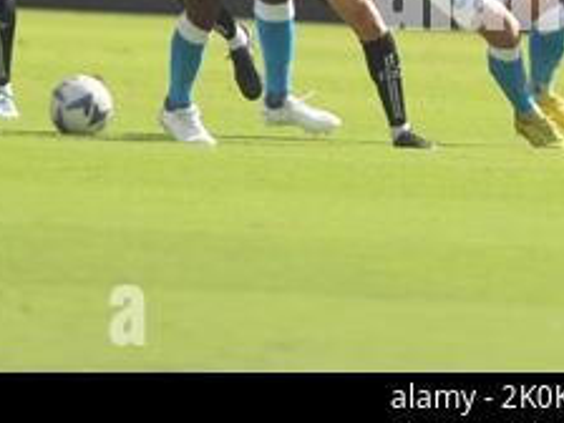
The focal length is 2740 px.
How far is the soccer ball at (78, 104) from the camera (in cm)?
1276.6
